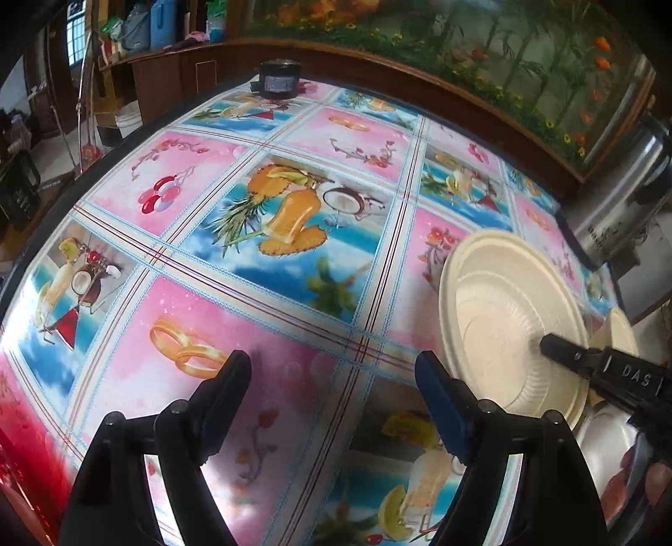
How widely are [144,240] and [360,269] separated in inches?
6.20

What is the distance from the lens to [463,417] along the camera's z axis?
0.220 feet

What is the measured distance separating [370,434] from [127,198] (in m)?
0.257

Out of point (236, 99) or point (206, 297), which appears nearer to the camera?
point (206, 297)

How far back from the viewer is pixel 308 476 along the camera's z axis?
10.4 cm

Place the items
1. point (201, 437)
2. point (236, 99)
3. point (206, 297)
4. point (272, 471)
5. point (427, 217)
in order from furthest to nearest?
1. point (236, 99)
2. point (427, 217)
3. point (206, 297)
4. point (272, 471)
5. point (201, 437)

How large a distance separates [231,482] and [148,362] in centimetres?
7.9

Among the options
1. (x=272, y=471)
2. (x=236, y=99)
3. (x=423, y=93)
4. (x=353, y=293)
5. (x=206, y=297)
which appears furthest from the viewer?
(x=423, y=93)

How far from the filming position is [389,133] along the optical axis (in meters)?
0.283

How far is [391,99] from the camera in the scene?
351mm

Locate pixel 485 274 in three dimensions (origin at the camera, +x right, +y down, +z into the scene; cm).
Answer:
(10.8, -0.8, 16.1)

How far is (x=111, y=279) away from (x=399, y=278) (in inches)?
7.97

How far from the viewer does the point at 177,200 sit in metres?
0.171

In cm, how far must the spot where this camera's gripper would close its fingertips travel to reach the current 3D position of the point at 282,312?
3.7

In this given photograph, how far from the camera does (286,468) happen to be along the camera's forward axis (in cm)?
10.4

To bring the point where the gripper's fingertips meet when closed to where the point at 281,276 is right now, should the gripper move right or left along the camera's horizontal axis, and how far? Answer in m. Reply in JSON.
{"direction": "left", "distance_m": 0.031}

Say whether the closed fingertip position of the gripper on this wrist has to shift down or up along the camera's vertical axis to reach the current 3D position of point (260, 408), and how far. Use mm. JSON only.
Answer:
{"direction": "down", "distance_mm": 28}

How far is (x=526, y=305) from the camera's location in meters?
0.164

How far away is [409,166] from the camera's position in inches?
9.81

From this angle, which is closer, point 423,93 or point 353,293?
point 353,293

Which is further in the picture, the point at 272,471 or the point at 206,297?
the point at 206,297

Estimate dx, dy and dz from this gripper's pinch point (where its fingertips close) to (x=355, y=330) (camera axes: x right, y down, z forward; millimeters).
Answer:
(13, -8, 17)

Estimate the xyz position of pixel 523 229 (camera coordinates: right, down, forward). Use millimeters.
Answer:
(231, -67, 247)

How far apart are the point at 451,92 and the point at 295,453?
1135mm

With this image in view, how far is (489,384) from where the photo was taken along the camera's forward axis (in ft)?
0.468

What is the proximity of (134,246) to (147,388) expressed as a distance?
0.102 metres

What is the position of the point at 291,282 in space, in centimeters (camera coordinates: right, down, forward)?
(-2.5, -0.2, 15.6)
